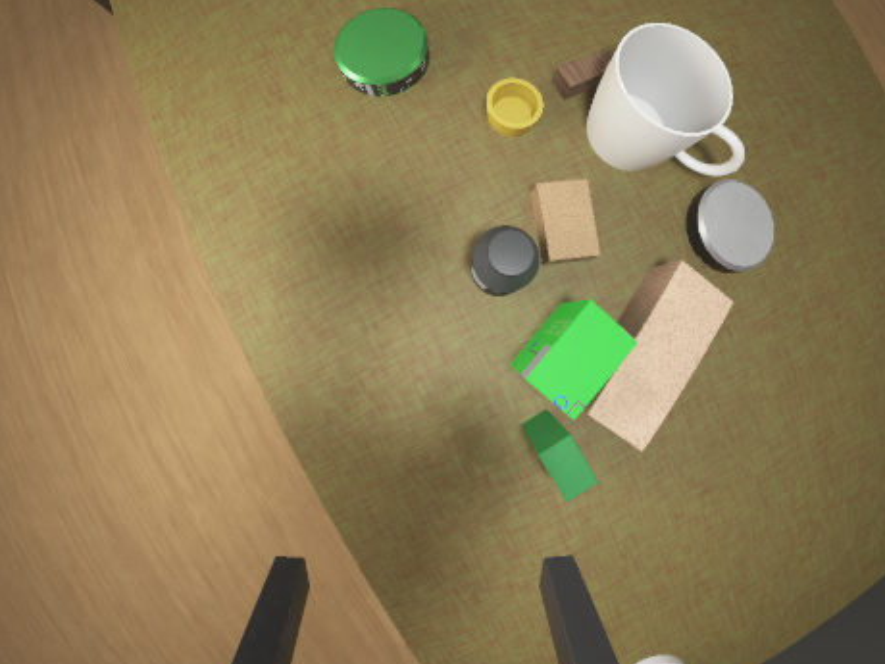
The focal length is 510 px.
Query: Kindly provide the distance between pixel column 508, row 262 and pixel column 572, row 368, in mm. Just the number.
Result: 82
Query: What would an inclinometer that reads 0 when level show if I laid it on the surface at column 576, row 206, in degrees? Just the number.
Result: 0
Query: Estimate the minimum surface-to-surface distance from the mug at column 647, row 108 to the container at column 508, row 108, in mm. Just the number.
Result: 42
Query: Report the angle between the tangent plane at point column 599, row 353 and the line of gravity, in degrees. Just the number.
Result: 90
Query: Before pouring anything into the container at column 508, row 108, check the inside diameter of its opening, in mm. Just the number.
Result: 39
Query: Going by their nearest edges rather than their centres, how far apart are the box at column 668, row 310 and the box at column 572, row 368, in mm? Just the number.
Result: 8
